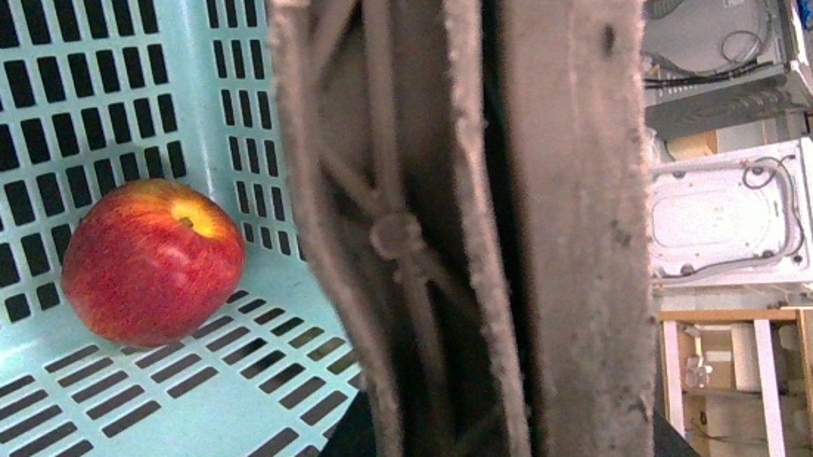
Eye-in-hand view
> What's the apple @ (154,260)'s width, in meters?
~0.072 m
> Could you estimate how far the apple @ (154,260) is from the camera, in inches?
~9.5 in
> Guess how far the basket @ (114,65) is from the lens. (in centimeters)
~29.3 cm
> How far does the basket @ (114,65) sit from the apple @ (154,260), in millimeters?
~114 mm
